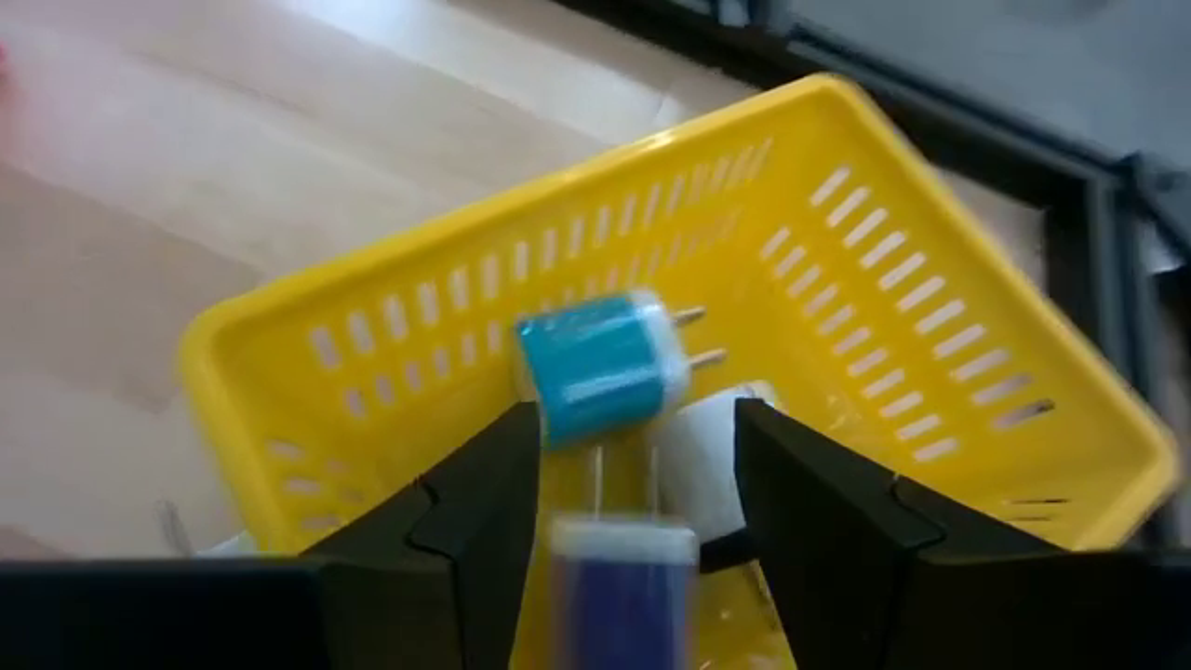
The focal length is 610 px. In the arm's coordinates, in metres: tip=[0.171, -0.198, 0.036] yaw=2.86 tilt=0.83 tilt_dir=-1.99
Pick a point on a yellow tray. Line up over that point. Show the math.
Yellow tray: at (931, 244)
Spot straight below the gripper: (605, 490)
Offset right in the picture ≈ 0.072 m
Offset up in the picture ≈ 0.050 m
Picture right, in the arm's axes = (cos(yaw), sin(yaw)) = (cos(2.86), sin(2.86)) = (-0.961, 0.278)
Picture up, in the arm's axes = (-sin(yaw), cos(yaw)) = (-0.278, -0.961)
Move = offset right · picture right + offset up · picture up = 0.072 · (-0.961, 0.278) + 0.050 · (-0.278, -0.961) = (-0.083, -0.028) m
Target = tip + move = (0.171, -0.198) + (-0.083, -0.028) = (0.088, -0.226) m
Distance to move = √((-0.083)² + (-0.028)²) = 0.088 m
Already lined up (within 0.02 m)? 0.088 ≥ 0.02, so no
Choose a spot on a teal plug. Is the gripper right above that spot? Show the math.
Teal plug: at (596, 375)
Spot straight below the gripper: (605, 490)
Offset right in the picture ≈ -0.007 m
Offset up in the picture ≈ 0.018 m
Picture right, in the arm's axes = (cos(yaw), sin(yaw)) = (cos(2.86), sin(2.86)) = (-0.961, 0.278)
Picture up, in the arm's axes = (-sin(yaw), cos(yaw)) = (-0.278, -0.961)
Move = offset right · picture right + offset up · picture up = -0.007 · (-0.961, 0.278) + 0.018 · (-0.278, -0.961) = (0.002, -0.019) m
Target = tip + move = (0.171, -0.198) + (0.002, -0.019) = (0.173, -0.217) m
Distance to move = √(0.002² + (-0.019)²) = 0.019 m
Lined up (within 0.02 m)? 0.019 < 0.02, so yes
